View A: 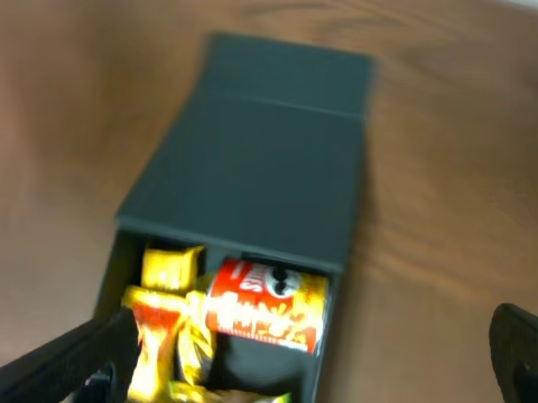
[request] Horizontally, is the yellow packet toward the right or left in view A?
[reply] Left
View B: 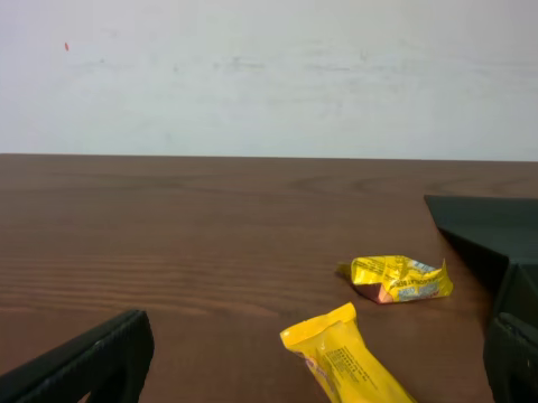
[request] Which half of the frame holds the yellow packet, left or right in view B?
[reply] Right
